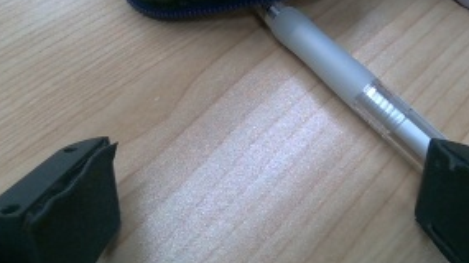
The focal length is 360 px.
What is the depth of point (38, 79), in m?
0.12
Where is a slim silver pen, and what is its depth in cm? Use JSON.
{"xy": [344, 79], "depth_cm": 10.9}
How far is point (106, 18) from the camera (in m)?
0.13
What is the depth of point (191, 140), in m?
0.11
